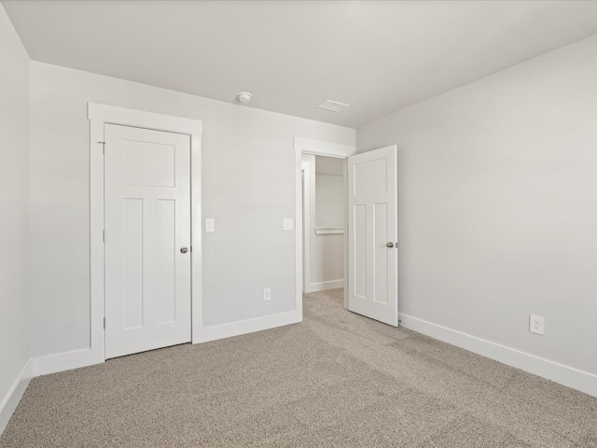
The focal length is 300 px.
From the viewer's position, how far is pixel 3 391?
1.68 m

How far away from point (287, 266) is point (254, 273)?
1.39 ft

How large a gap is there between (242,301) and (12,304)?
1.77 meters

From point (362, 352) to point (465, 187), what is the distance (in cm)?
176

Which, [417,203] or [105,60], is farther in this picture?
[417,203]

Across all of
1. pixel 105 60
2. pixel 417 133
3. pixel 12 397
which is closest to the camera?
pixel 12 397

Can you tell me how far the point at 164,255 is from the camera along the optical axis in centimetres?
275

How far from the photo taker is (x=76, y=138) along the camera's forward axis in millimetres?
2391

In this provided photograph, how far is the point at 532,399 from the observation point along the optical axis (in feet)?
6.29

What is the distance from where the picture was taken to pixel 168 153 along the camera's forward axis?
2.76 metres

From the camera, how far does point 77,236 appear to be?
2383 mm

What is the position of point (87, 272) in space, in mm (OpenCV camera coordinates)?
(-1712, 389, 2416)

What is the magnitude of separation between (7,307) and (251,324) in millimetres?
1939

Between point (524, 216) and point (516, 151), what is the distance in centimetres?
52

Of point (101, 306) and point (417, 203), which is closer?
point (101, 306)

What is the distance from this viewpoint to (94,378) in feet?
7.21

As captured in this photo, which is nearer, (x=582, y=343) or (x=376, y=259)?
(x=582, y=343)

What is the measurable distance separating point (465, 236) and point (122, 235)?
305 centimetres

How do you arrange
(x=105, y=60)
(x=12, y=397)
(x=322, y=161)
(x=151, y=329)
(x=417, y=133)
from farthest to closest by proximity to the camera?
(x=322, y=161), (x=417, y=133), (x=151, y=329), (x=105, y=60), (x=12, y=397)

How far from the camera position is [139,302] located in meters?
2.63

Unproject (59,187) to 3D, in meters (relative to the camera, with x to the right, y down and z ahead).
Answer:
(-1.86, -0.29, 2.32)

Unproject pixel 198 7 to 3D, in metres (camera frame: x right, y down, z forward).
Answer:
(-0.58, -1.25, 1.72)

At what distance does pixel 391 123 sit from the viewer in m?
3.47
